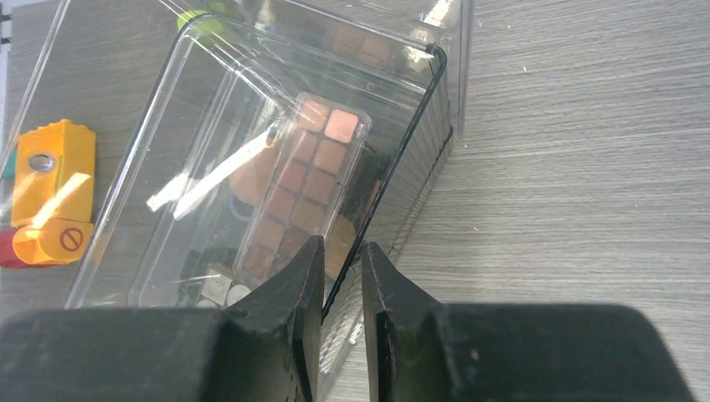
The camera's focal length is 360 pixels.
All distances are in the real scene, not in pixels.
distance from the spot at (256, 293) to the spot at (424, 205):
21.0 centimeters
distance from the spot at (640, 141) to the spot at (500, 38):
12.2 centimeters
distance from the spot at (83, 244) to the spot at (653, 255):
47.5 centimeters
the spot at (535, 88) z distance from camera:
26.3 centimeters
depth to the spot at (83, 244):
35.0 centimeters
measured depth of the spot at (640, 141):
24.3 centimeters
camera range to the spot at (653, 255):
23.7 centimeters
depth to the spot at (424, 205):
28.1 centimeters
